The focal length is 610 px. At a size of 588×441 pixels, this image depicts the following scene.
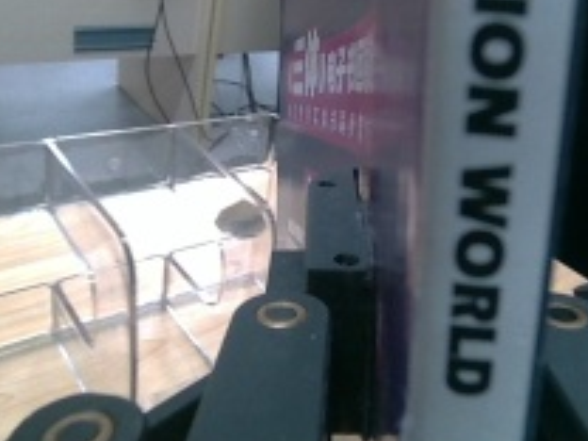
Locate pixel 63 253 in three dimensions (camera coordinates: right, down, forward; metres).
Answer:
(-0.179, 0.025, 0.487)

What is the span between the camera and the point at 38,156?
0.350 metres

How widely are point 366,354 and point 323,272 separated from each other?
1.2 centimetres

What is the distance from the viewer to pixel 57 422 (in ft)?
0.206

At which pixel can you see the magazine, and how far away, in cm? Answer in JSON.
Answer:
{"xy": [476, 168], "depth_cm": 4.9}

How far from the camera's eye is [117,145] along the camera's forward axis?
14.75 inches

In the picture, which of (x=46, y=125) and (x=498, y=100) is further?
(x=46, y=125)

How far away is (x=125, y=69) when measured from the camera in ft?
7.177

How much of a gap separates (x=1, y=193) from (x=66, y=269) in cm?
13.2

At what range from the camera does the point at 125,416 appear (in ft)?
0.208

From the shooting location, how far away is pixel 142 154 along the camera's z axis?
388mm

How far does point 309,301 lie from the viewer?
0.258 ft

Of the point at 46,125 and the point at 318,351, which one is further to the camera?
the point at 46,125

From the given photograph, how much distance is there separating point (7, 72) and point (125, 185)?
6.605 ft

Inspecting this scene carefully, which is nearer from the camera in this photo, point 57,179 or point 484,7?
point 484,7

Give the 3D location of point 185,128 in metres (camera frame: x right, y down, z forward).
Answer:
(-0.070, -0.060, 0.396)

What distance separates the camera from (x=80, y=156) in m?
0.365

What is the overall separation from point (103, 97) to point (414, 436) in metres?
2.193
